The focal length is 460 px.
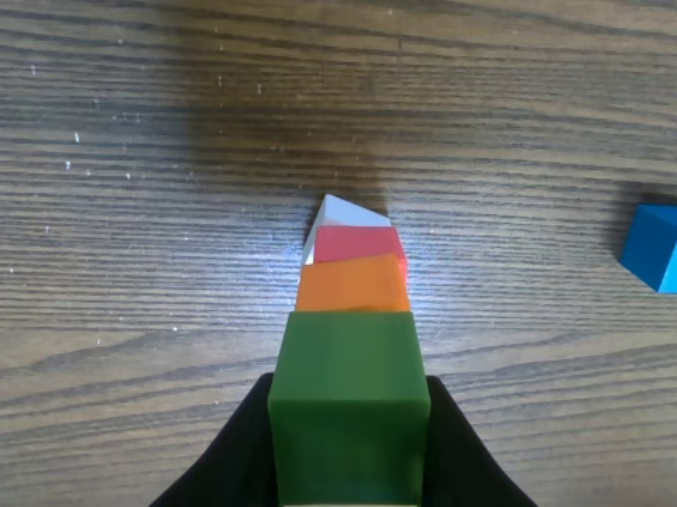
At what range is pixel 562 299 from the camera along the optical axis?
0.623 feet

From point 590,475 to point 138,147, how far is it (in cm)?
26.1

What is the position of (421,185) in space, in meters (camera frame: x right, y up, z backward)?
(0.031, 0.025, -0.170)

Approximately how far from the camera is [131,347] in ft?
0.650

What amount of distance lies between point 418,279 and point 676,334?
0.121 m

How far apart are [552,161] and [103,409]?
0.217m

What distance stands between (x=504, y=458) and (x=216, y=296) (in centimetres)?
16.2

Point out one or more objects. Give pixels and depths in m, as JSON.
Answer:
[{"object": "orange cube", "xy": [351, 286], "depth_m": 0.110}, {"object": "green cube", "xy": [347, 358], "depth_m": 0.085}, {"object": "wooden table", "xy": [75, 282], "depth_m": 0.186}, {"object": "white cube", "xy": [347, 213], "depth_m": 0.167}, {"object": "red cube", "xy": [358, 242], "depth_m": 0.133}]

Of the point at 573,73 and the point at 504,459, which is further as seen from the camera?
the point at 504,459

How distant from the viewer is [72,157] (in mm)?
167

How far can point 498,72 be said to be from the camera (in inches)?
6.09

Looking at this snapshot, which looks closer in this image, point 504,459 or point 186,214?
point 186,214

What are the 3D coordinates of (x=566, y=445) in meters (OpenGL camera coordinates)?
(0.114, -0.096, -0.223)

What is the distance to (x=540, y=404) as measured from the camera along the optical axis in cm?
21.3

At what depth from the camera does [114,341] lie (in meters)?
0.197

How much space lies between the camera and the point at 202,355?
200 millimetres

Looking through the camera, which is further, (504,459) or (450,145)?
(504,459)

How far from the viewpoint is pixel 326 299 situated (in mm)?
106
